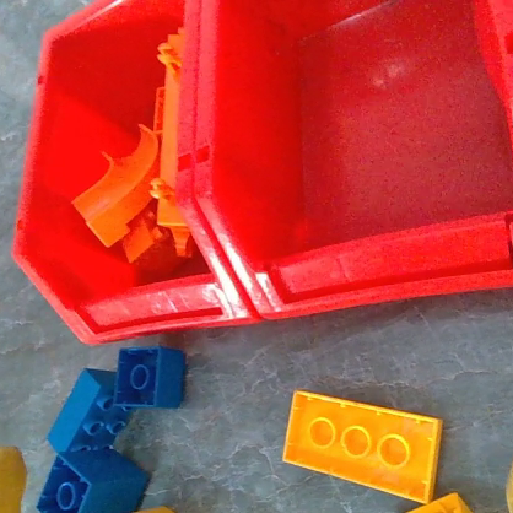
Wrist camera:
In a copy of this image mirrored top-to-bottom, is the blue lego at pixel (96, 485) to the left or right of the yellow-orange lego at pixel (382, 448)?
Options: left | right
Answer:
left
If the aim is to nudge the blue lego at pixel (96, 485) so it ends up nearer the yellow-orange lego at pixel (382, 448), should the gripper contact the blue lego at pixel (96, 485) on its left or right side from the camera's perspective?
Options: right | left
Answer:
left
